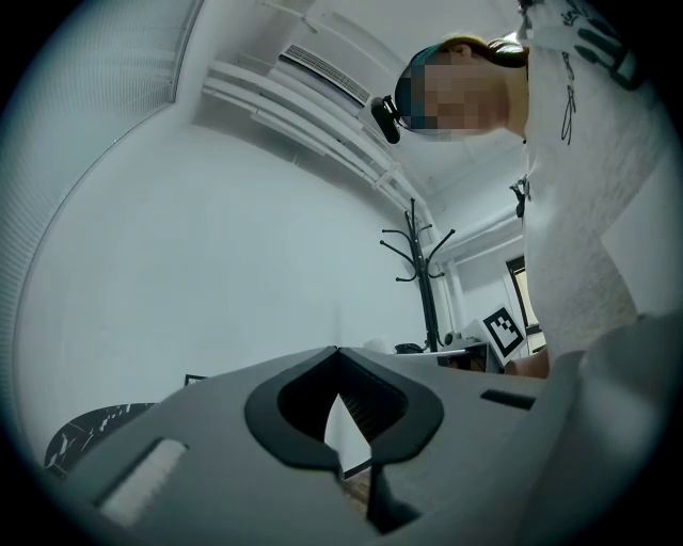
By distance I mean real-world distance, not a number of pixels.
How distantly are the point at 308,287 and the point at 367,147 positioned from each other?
1484 mm

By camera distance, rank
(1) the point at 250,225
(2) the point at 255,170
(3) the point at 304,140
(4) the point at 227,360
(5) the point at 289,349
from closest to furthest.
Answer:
(4) the point at 227,360 < (5) the point at 289,349 < (1) the point at 250,225 < (2) the point at 255,170 < (3) the point at 304,140

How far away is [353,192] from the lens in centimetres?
192.9

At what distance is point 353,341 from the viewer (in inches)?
44.80

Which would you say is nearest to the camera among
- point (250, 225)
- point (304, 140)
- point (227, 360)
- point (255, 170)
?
point (227, 360)

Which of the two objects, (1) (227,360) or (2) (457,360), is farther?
(1) (227,360)

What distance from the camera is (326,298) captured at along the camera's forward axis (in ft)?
3.734

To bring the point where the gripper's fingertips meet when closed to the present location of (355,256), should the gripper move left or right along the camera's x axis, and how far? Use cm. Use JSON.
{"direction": "right", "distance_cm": 12.7}

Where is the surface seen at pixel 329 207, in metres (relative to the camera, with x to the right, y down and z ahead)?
(-0.121, -0.639, 1.526)

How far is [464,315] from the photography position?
1501 millimetres

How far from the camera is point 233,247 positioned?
858 mm

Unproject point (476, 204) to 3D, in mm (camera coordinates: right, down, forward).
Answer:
(1831, -920, 1713)

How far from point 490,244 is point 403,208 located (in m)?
1.228

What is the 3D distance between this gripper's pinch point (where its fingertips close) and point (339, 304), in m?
1.096

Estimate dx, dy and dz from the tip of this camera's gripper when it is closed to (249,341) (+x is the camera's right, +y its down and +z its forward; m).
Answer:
(-0.495, 0.317, 0.634)

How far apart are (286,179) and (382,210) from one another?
1.433m

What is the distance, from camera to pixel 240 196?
3.238ft

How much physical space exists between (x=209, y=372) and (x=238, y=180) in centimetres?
127.6

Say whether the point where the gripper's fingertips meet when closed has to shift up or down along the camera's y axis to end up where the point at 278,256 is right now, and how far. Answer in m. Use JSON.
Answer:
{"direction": "up", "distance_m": 0.155}

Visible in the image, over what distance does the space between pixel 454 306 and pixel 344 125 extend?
2.242m

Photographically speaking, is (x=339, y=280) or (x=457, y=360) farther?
(x=339, y=280)

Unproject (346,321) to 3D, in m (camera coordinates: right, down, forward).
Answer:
(0.036, 0.372, 1.169)

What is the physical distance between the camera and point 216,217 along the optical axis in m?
0.840

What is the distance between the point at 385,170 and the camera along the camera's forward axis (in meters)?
1.617

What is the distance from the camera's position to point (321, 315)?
106.4cm

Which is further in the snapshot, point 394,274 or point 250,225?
point 394,274

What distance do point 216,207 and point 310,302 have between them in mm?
894
